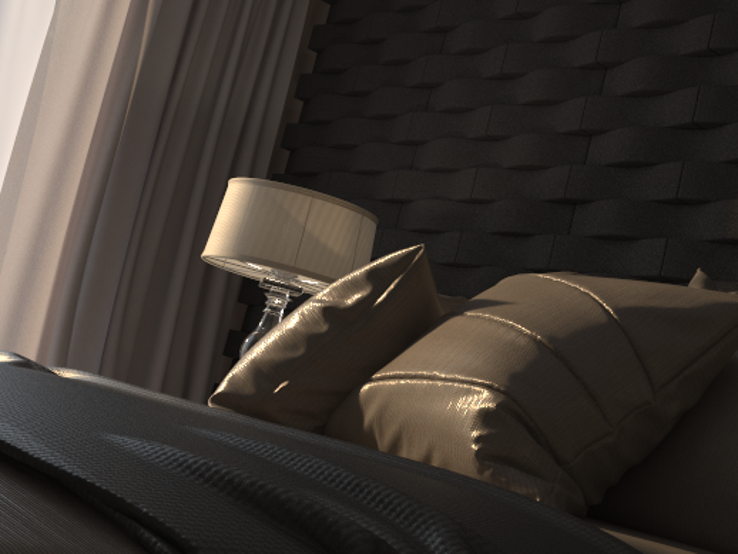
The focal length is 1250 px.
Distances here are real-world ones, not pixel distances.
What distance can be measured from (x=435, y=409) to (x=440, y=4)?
249cm

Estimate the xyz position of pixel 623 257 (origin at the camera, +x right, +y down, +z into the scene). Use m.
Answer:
(0.65, -0.05, 3.19)

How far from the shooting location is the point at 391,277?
2143 mm

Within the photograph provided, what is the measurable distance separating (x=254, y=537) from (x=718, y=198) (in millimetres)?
2339

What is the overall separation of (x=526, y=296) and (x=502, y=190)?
1.65 m

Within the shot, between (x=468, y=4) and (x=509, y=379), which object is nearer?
(x=509, y=379)

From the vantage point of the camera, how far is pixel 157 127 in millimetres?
4412

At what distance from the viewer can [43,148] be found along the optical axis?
13.7 feet

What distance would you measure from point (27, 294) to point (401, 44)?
58.3 inches

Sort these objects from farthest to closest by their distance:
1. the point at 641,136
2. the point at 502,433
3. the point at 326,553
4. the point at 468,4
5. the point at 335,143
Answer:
1. the point at 335,143
2. the point at 468,4
3. the point at 641,136
4. the point at 502,433
5. the point at 326,553

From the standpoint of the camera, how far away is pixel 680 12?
322 cm

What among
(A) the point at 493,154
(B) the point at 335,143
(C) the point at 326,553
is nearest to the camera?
(C) the point at 326,553

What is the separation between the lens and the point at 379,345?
2159 mm

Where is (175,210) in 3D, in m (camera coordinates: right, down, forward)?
(-0.70, -0.25, 4.59)

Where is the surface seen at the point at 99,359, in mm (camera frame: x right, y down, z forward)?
(-903, 273, 4293)

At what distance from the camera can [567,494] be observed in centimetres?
177

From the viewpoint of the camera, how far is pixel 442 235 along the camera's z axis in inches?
150

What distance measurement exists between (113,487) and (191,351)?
3794mm

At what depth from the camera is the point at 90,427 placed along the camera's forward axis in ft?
3.59

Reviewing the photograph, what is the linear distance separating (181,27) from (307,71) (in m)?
0.62

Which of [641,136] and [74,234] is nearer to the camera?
[641,136]

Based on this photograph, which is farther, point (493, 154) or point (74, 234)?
point (74, 234)

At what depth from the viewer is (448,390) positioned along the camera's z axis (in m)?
1.88
